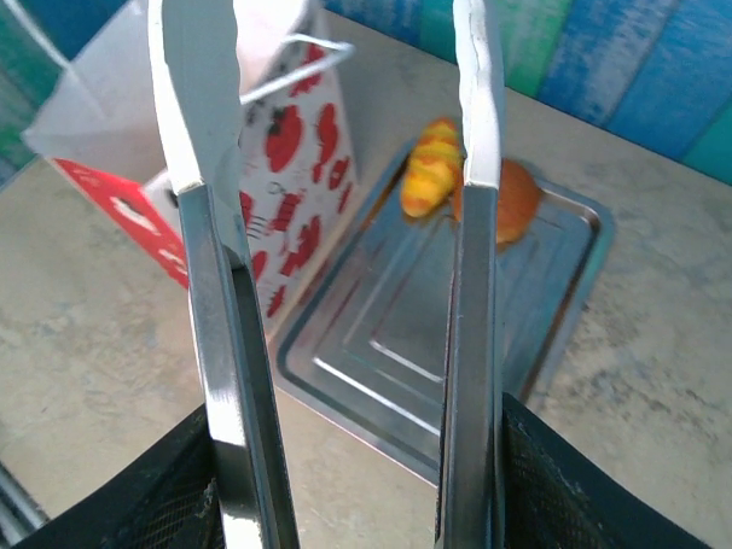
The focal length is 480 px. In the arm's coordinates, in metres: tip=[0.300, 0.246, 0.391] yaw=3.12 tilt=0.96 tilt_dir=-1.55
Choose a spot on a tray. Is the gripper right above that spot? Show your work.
Tray: pixel (359, 350)
Spot straight below the gripper: (392, 479)
Offset right in the image: about -0.030 m
Offset up in the image: about 0.122 m
Image right, in the arm's axes = (cos(yaw), sin(yaw)) = (cos(3.12), sin(3.12)) = (-1.000, 0.022)
Image up, in the arm's axes = (-sin(yaw), cos(yaw)) = (-0.022, -1.000)
Move = offset right * image right + offset up * image up = -0.030 * (-1.000, 0.022) + 0.122 * (-0.022, -1.000) = (0.027, -0.123) m
Goal = tip + move = (0.300, 0.246) + (0.027, -0.123) = (0.327, 0.123) m
Distance to move = sqrt(0.027^2 + (-0.123)^2) = 0.126 m
Lined up (within 0.02 m)? 0.126 >= 0.02, so no
